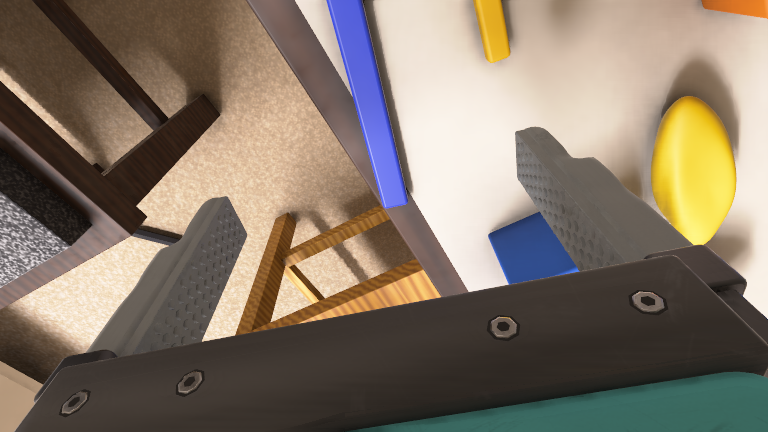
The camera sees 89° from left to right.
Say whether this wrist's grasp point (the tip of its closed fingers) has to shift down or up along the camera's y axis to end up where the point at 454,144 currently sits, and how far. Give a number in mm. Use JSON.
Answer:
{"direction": "up", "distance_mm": 25}

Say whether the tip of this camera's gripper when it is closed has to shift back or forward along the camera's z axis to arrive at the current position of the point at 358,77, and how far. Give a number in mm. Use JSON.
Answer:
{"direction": "forward", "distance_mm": 19}

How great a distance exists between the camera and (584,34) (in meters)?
0.173

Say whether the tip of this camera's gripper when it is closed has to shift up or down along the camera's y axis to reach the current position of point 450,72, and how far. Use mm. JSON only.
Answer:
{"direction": "up", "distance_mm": 54}

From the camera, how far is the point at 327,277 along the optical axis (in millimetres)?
1256

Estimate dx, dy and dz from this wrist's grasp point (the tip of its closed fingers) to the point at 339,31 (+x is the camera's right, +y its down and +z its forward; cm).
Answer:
(-1.4, -6.4, 0.9)

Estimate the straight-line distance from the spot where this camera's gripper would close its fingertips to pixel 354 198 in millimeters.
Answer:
949

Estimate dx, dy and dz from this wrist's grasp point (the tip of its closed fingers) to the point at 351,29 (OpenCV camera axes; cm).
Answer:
(-0.9, -6.5, 0.9)

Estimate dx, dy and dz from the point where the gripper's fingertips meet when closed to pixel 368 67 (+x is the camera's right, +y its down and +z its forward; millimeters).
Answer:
(-2, -53, 17)

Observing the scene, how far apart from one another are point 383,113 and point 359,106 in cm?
1.1

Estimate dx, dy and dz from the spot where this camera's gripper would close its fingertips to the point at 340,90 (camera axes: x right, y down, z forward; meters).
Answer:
(-0.016, -0.047, 0.030)

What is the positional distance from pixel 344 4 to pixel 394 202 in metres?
0.095

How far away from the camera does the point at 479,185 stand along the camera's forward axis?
21.3 cm

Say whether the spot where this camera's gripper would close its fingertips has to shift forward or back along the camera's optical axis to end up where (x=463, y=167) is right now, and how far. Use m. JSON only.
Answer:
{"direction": "forward", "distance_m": 0.054}

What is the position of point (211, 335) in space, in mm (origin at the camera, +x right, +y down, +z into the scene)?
(-611, 423, 1386)

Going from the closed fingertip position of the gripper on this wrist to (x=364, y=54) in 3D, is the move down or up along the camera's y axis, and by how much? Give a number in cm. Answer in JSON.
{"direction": "up", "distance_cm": 5.7}

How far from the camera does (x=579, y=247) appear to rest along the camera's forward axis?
0.339ft

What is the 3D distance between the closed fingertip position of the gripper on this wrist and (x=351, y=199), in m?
0.951

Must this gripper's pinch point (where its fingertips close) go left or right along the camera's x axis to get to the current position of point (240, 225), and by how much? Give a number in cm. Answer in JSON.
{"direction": "left", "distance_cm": 5.3}

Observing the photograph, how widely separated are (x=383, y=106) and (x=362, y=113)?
0.40 inches
